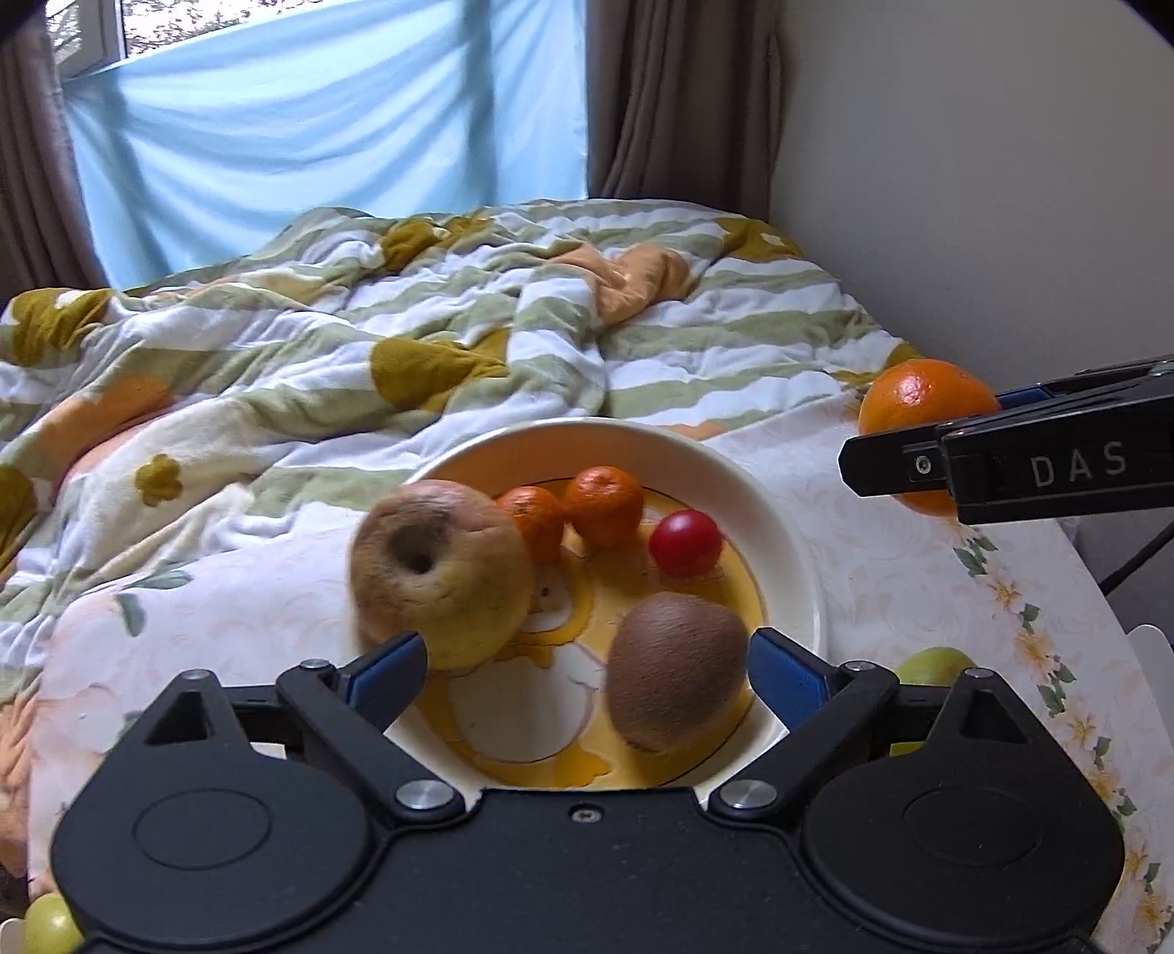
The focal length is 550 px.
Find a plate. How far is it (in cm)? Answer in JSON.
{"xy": [795, 557], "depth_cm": 22.7}
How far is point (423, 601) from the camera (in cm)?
17.8
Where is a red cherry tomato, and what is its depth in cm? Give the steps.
Position in the image: (684, 541)
Edges: (655, 564), (718, 526)
Size in pixels = √((718 − 655)² + (564 − 526)²) = 74 px
True size ≈ 3.3 cm
Distance from the camera = focal length × true size / size in pixels = 550 × 3.3 / 74 = 24.5 cm
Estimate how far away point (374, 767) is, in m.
0.07
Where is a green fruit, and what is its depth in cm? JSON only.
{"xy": [932, 664], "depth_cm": 18.3}
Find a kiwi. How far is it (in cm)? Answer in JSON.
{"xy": [676, 672], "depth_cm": 17.8}
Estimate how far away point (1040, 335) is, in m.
0.58
